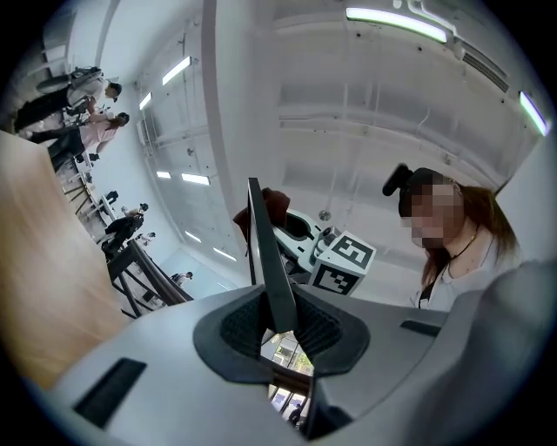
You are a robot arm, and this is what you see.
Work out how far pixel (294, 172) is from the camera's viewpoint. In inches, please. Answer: The camera is 99.6 in from pixel (294, 172).
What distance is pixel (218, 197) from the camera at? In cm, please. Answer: 387.8 cm.
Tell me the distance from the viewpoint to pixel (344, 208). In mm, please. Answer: 2507 mm or so.
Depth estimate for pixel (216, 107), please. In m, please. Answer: Close to 1.001 m.
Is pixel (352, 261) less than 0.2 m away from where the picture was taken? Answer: yes
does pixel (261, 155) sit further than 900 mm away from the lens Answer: yes
